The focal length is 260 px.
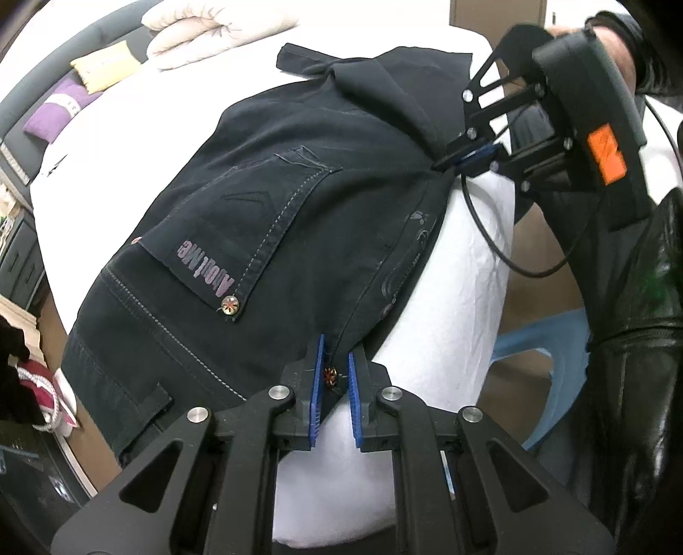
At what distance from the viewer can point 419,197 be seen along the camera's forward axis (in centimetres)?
17.0

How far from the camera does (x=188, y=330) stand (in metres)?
0.132

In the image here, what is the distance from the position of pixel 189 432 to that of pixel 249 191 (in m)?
0.150

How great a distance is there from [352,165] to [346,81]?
14.2 centimetres

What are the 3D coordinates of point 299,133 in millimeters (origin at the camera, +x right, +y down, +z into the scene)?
(-33, -127, 205)

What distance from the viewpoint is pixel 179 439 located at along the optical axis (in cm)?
5.5

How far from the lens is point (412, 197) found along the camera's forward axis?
0.170 meters

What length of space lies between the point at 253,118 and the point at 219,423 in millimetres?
262

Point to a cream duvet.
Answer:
[213, 30]

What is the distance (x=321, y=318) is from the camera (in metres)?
0.131

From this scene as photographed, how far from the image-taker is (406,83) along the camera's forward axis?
243mm

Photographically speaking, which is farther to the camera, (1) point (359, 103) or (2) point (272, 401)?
(1) point (359, 103)

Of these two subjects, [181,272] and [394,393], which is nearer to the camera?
[394,393]

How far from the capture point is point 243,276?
14.5cm

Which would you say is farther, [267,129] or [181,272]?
[267,129]

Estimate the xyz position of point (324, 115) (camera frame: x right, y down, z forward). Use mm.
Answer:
(-12, -151, 212)

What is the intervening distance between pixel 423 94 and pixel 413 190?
16.5 cm

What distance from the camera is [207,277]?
0.144m

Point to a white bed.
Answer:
(452,308)
